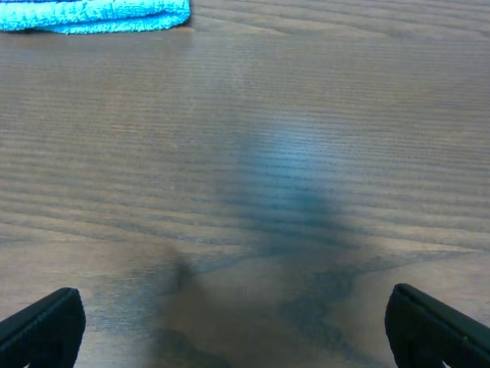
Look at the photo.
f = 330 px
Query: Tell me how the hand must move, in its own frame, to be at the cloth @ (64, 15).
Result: left 12.5 cm; up 7.7 cm; forward 21.1 cm
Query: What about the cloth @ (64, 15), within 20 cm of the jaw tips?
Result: no
